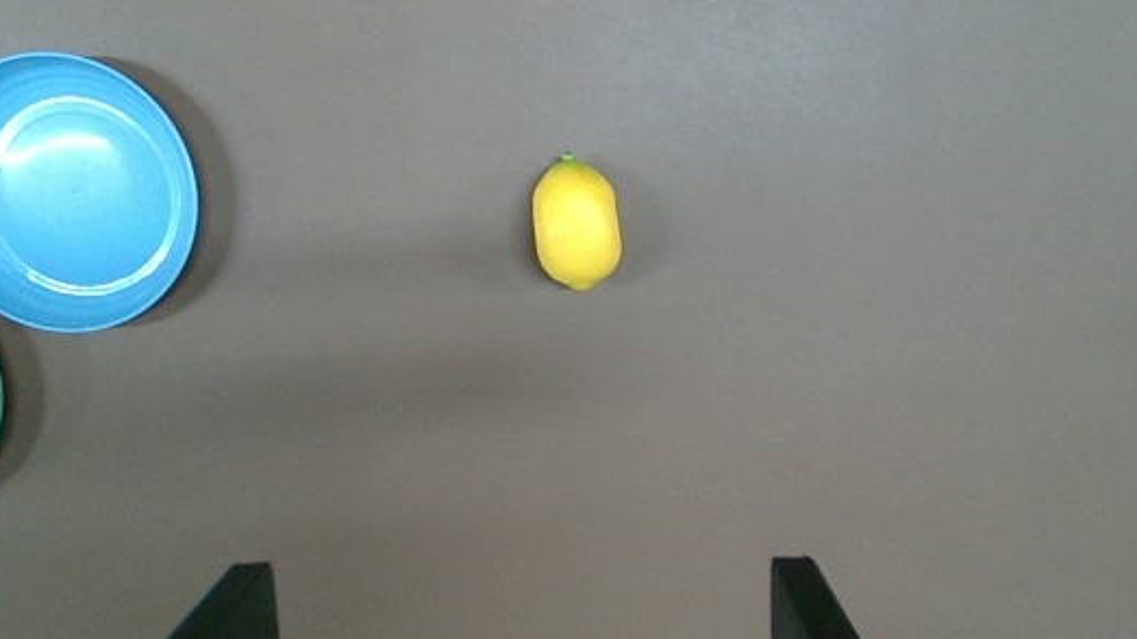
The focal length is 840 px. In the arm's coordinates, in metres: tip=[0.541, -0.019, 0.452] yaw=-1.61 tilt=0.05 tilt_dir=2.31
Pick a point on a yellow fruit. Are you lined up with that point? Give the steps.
Yellow fruit: at (572, 196)
Spot straight below the gripper: (582, 261)
Gap right in the picture ~ -0.006 m
Gap up in the picture ~ 0.043 m
Picture right, in the arm's axes = (cos(yaw), sin(yaw)) = (cos(-1.61), sin(-1.61)) = (-0.039, -0.999)
Picture up, in the arm's axes = (-sin(yaw), cos(yaw)) = (0.999, -0.039)
Move = gap right * picture right + gap up * picture up = -0.006 * (-0.039, -0.999) + 0.043 * (0.999, -0.039) = (0.043, 0.004) m
Goal = tip + move = (0.541, -0.019) + (0.043, 0.004) = (0.584, -0.015) m
Distance to move = sqrt(0.043**2 + 0.004**2) = 0.043 m
Lined up (within 0.02 m)? 0.043 >= 0.02, so no
